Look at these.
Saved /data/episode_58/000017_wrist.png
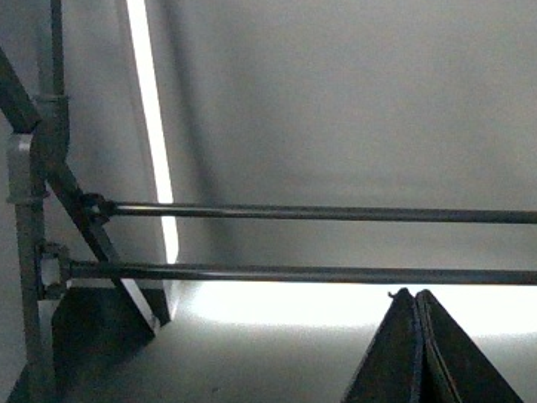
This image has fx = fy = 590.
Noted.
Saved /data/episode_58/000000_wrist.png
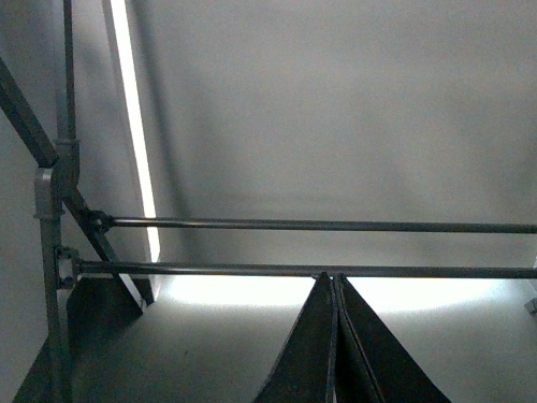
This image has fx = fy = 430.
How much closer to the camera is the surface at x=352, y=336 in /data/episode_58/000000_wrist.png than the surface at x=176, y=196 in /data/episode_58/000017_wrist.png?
134.4cm
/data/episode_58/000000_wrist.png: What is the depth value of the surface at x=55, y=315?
91.2cm
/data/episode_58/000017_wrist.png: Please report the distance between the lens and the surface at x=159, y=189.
138.5cm
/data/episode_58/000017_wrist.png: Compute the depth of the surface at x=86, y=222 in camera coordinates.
109.8cm
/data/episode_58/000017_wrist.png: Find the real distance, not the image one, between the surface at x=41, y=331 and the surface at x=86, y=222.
20.7cm
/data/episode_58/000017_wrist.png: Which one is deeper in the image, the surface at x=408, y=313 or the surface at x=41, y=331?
the surface at x=41, y=331
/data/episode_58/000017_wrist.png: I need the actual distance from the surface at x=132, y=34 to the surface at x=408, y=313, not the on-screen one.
118.0cm
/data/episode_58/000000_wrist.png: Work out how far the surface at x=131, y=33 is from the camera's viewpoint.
107.2cm
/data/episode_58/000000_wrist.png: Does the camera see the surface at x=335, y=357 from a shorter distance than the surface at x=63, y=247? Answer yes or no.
yes
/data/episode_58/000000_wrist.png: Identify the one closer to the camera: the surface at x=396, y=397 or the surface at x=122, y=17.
the surface at x=396, y=397
